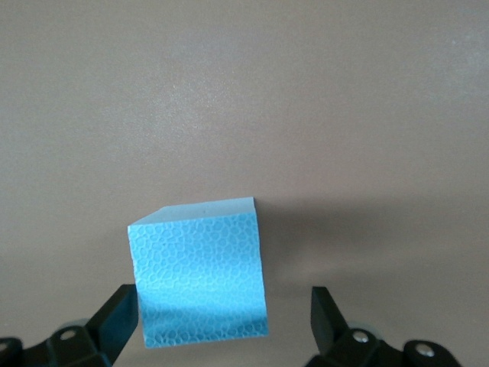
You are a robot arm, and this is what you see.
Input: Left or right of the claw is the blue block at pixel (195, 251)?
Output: Left.
